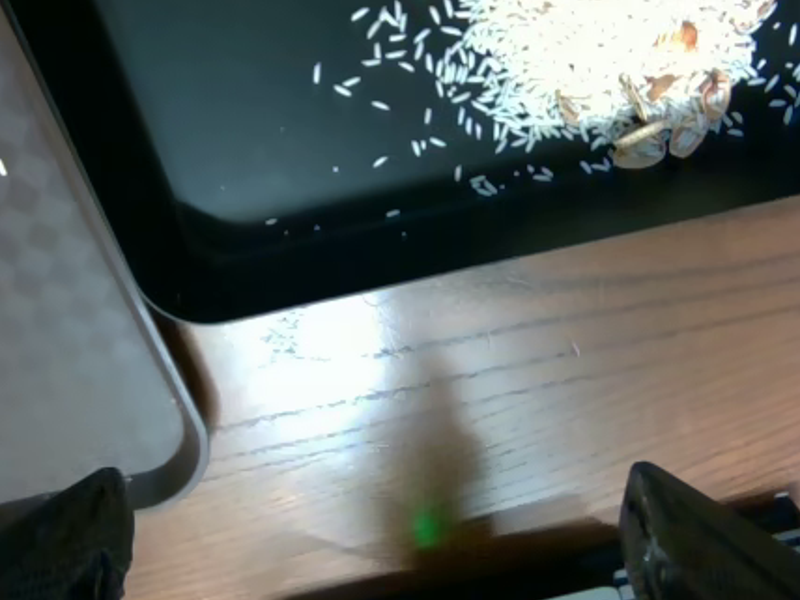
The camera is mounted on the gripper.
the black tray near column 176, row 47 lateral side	left
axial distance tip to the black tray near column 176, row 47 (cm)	16
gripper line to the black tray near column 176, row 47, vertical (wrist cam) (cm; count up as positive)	+6
